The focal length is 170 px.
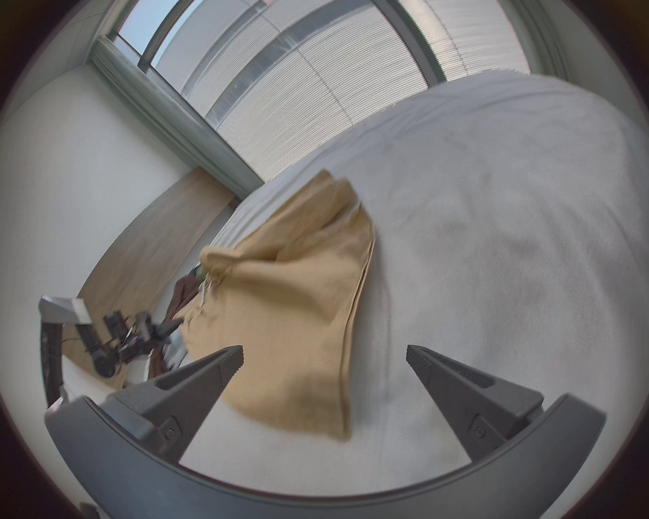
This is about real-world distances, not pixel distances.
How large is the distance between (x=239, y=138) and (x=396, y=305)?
1.48 meters

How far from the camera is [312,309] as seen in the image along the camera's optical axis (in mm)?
169

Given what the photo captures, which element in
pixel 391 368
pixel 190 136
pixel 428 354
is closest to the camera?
pixel 428 354

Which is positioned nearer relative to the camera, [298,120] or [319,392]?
[319,392]

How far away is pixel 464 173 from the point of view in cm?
15.0

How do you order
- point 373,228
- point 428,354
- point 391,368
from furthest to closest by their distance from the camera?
point 373,228, point 391,368, point 428,354

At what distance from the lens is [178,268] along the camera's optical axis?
0.84 m

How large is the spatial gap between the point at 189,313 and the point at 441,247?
1.684ft

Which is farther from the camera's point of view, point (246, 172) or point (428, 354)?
point (246, 172)

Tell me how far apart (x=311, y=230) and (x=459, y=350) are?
0.21 m

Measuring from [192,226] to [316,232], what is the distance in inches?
44.43

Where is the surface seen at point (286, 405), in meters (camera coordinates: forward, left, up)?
(0.122, 0.032, -0.126)

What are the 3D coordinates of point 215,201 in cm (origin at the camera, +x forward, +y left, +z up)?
(114.5, 81.2, 43.5)

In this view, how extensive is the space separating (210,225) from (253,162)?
0.58 m

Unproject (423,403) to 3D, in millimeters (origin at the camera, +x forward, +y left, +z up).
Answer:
(74, -57, -83)

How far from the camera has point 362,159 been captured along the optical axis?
1.139 feet

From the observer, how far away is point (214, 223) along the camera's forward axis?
1.13 metres

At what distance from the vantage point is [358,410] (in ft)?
0.31

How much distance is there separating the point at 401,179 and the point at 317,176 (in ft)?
0.73

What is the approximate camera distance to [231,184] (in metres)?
1.21

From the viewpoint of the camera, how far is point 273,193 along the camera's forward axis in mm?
714

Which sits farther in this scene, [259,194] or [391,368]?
[259,194]

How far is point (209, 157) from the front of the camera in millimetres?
1019
